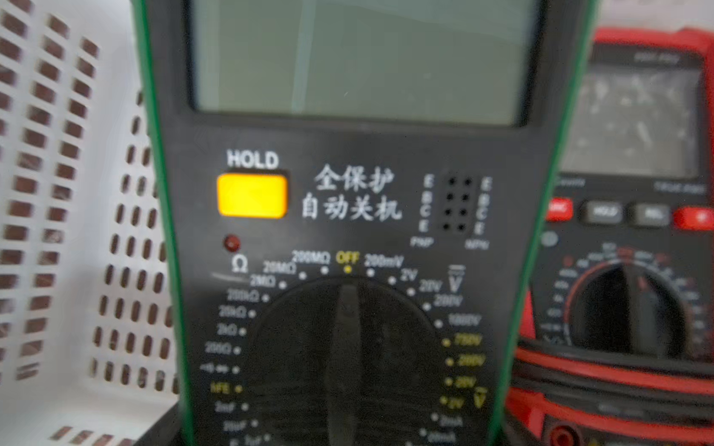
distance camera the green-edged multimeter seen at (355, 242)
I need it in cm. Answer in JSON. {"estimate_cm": 5.7}
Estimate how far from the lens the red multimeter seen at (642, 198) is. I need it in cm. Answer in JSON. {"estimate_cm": 10.3}
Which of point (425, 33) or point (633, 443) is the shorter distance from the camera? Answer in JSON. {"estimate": "point (425, 33)"}
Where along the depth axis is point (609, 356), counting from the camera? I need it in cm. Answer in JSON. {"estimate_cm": 8.8}
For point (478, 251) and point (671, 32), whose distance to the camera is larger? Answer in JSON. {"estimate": "point (671, 32)"}
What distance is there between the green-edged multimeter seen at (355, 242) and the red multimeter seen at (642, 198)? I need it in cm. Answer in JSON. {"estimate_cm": 10.6}
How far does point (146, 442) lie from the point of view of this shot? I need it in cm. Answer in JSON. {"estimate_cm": 6.2}
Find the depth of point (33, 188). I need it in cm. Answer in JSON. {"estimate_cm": 12.4}
